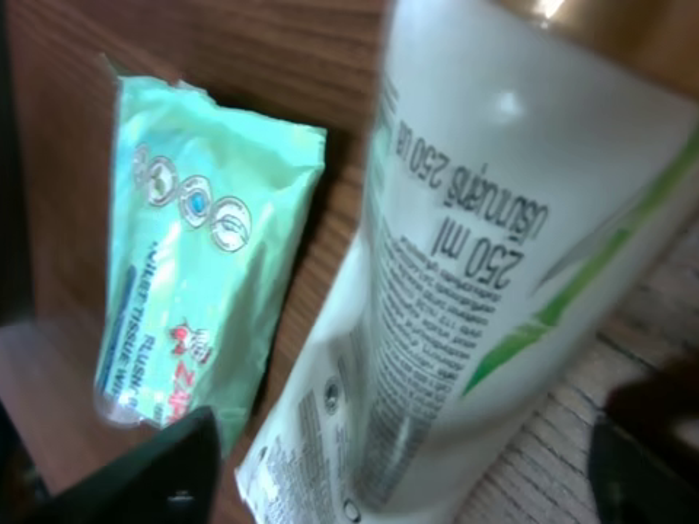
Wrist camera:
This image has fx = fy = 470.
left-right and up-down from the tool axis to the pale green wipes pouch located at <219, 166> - left: 2.0 in / up: 1.6 in
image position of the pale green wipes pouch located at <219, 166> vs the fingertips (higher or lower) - higher
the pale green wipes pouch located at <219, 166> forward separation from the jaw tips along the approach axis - 2.1 in
